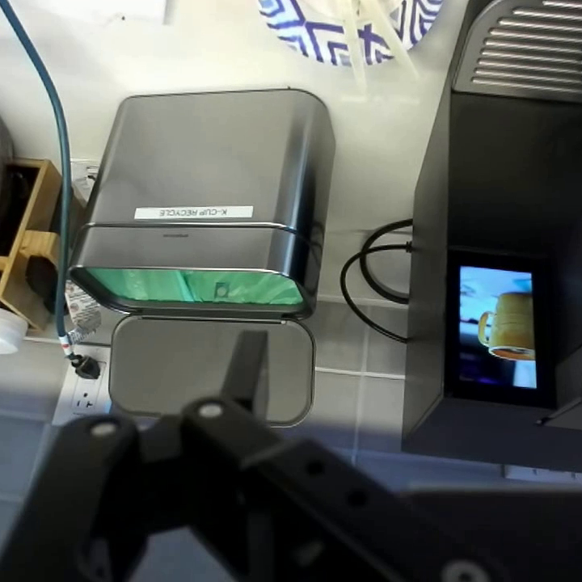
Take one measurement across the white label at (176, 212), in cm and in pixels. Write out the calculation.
Physical size ≈ 11.7 cm
Opposite edges: (135, 213), (252, 211)
Size in the image = √((252 - 135)² + (213 - 211)²) = 117 px
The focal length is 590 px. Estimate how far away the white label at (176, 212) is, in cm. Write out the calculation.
Depth = focal length × physical size / size in the image = 590 × 11.7 / 117 = 59.0 cm
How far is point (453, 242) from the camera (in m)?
0.477
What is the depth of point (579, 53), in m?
0.503
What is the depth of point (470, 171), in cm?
50.9
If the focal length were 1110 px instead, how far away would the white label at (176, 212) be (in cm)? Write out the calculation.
Depth = focal length × physical size / size in the image = 1110 × 11.7 / 117 = 111.0 cm
